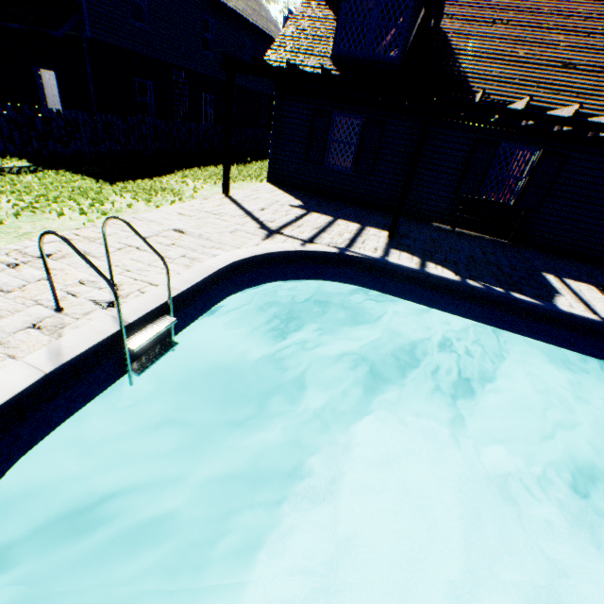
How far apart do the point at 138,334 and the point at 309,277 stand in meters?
3.72

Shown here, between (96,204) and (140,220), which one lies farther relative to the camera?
(96,204)

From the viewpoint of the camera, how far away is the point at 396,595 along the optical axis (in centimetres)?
365

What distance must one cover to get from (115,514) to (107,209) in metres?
5.52

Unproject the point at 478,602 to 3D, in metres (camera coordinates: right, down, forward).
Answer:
(2.17, 3.71, 3.72)

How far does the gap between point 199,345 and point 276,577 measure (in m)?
3.20

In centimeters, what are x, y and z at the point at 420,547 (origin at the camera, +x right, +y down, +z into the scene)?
(162, 336, 412)

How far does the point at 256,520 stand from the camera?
13.4ft

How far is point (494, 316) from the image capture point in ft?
19.2

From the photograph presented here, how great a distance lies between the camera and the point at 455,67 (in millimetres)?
8664

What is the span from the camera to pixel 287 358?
22.8ft

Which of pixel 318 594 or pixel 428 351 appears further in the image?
pixel 428 351

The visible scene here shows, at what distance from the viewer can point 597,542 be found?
458 cm

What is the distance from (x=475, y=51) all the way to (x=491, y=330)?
28.0 feet

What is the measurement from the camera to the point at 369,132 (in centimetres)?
953

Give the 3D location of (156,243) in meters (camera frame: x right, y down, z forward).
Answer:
(-2.47, -1.00, 5.12)

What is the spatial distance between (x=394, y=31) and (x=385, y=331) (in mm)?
14957

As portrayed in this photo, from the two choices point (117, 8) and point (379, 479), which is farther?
point (117, 8)

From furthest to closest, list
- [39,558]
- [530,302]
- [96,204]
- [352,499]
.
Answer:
[96,204], [530,302], [352,499], [39,558]

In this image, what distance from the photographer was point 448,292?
595cm

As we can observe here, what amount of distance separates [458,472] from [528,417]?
8.67ft

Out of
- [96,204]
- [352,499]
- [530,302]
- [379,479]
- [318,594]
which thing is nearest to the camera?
[318,594]

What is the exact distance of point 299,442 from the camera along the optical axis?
204 inches
